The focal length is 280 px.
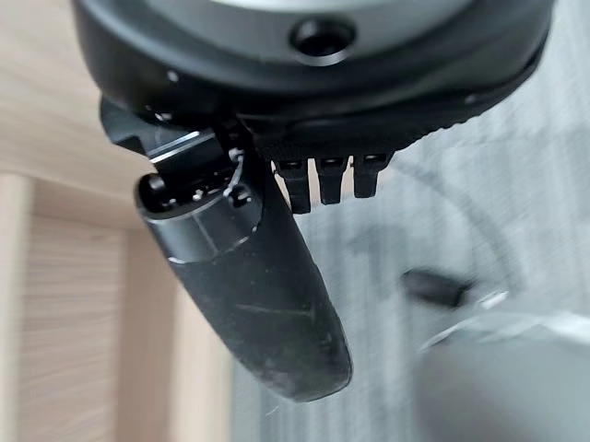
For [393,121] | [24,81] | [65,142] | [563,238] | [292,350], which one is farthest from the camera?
[563,238]

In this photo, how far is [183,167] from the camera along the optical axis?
60mm

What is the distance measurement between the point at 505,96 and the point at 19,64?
10.99 inches

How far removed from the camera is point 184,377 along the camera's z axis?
1.831 ft

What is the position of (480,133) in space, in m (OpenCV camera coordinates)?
(0.401, -0.207, 0.600)

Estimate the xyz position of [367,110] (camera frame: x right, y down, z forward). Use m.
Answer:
(0.014, -0.023, 0.054)

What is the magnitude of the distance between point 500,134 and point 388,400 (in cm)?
60.9

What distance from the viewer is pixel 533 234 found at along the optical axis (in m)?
0.54

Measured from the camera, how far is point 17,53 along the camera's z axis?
177mm

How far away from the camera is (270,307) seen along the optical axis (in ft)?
0.26

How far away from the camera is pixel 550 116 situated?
0.56 metres

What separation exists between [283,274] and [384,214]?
2.008ft

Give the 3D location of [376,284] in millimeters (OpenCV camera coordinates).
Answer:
(187, 126, 632)

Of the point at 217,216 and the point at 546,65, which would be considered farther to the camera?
the point at 546,65

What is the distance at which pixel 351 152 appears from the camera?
75 mm

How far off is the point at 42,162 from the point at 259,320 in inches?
13.14

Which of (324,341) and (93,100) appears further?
(93,100)

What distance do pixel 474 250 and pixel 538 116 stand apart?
0.30 metres

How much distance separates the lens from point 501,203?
0.57 m

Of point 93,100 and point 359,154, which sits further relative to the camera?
point 93,100

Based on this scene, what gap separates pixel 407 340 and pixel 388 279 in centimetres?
13.0

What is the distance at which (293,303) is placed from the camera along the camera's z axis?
0.276 ft

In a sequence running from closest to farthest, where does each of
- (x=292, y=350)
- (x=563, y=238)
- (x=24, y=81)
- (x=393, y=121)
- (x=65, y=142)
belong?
(x=393, y=121)
(x=292, y=350)
(x=24, y=81)
(x=65, y=142)
(x=563, y=238)
